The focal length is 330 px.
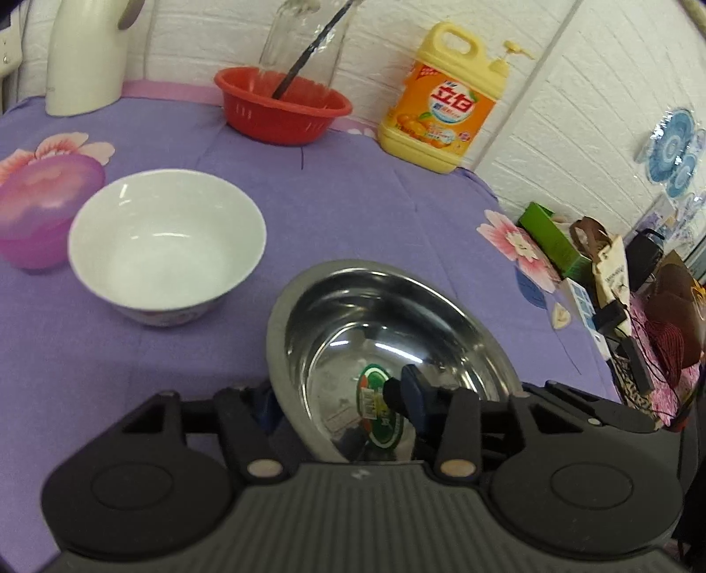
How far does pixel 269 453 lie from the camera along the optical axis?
0.064m

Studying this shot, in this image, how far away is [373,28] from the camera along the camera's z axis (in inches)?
15.51

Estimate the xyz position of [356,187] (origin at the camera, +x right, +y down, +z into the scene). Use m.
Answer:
(-0.008, -0.119, 0.359)

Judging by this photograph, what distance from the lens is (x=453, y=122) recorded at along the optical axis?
43.6 centimetres

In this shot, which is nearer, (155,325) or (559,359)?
(155,325)

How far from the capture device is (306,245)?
0.262 metres

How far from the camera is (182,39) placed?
0.331m

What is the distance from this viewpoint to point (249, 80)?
36.6 centimetres

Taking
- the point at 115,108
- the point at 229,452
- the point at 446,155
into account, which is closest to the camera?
the point at 229,452

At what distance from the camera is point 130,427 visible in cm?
6.8

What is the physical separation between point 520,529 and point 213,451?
134mm

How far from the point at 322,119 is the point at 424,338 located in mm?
292

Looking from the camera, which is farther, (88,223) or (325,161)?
(325,161)

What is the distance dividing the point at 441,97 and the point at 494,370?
0.406 meters

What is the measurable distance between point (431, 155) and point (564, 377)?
1.218 feet

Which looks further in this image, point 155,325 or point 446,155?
point 446,155

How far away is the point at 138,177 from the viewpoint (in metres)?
0.161

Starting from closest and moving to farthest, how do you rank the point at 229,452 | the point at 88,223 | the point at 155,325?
the point at 229,452
the point at 88,223
the point at 155,325

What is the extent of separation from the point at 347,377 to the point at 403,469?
0.343 ft

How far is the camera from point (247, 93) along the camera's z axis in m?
0.286

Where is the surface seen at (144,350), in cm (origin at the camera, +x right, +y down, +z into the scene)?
(-12.2, 3.2, 15.1)

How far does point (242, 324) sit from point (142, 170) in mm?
194

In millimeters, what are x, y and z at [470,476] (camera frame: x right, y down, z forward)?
(21, 37, 57)
